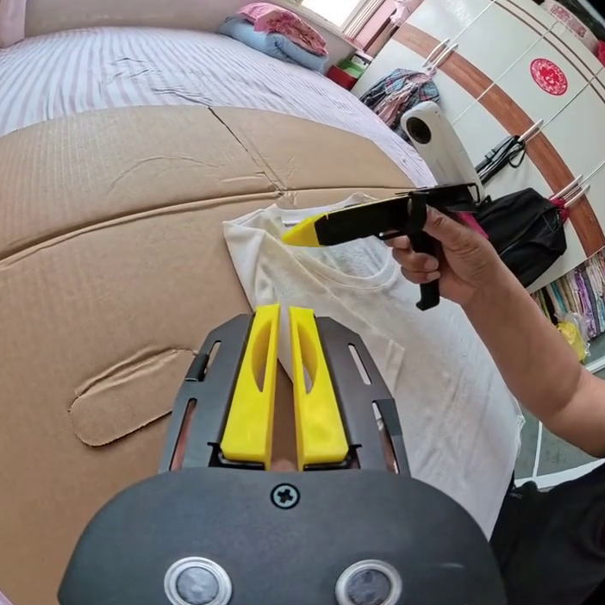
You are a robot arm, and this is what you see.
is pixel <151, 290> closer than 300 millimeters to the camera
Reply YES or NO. YES
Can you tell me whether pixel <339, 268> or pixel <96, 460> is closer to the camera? Pixel <96, 460>
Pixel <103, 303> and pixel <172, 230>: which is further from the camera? Pixel <172, 230>
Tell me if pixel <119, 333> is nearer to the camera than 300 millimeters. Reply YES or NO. YES
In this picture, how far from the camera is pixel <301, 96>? Approx. 862 millimeters
